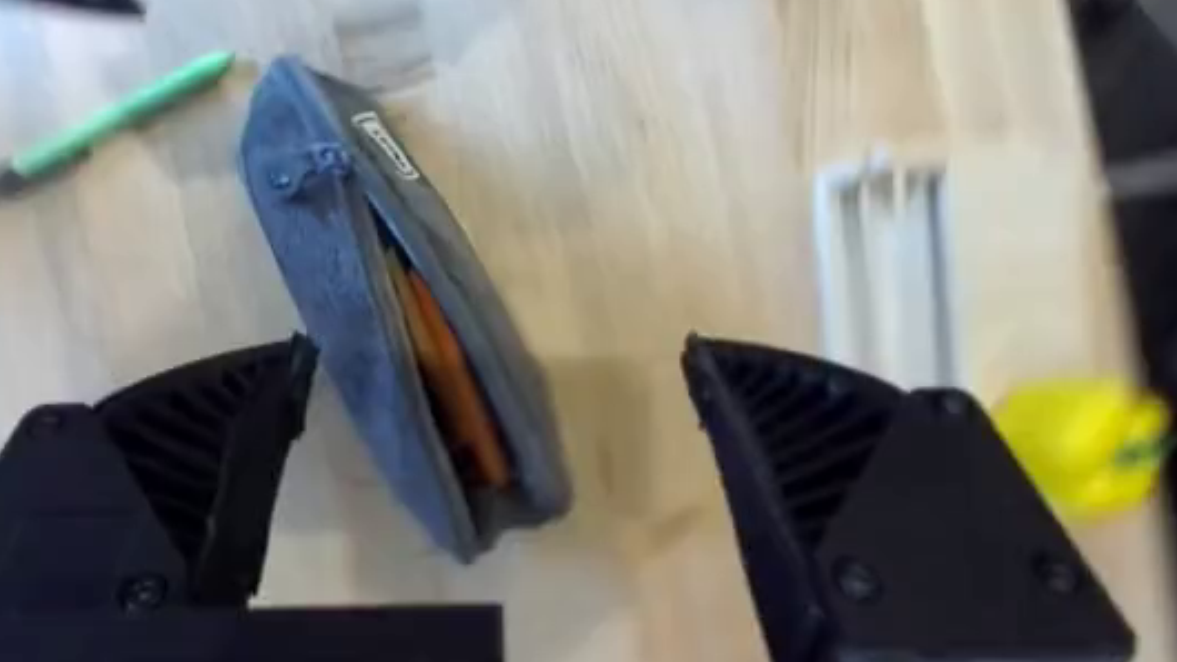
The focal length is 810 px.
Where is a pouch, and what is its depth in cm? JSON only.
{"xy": [403, 347], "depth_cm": 33.5}
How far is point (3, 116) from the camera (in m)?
0.395
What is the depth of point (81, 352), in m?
0.391
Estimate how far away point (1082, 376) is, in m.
0.406
